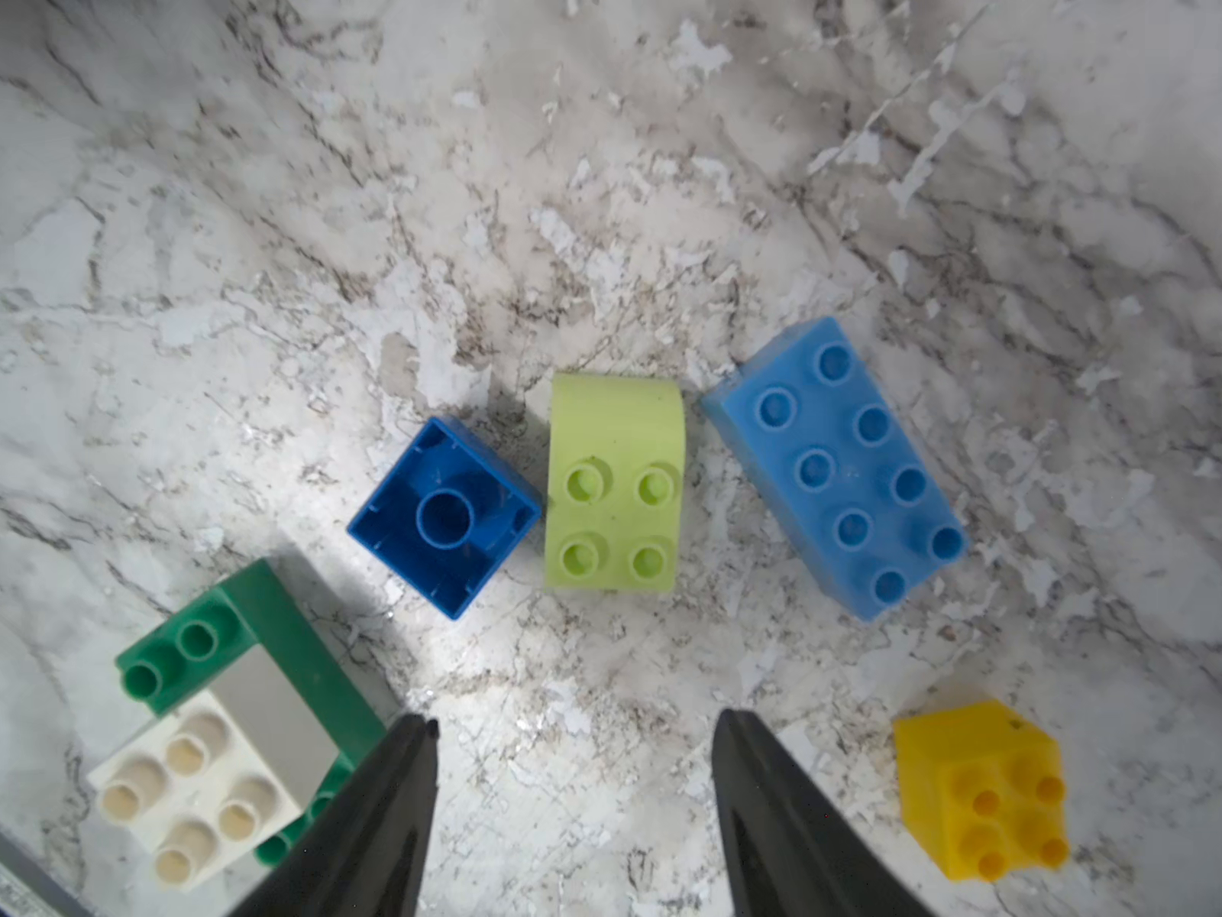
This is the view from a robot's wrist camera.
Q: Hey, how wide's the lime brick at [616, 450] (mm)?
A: 30 millimeters.
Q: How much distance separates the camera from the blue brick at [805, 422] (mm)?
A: 120 millimeters.
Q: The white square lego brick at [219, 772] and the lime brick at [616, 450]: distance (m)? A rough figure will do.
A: 0.10 meters.
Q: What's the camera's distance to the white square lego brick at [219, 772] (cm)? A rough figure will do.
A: 11 centimeters.
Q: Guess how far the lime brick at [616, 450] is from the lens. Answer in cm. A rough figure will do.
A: 12 centimeters.
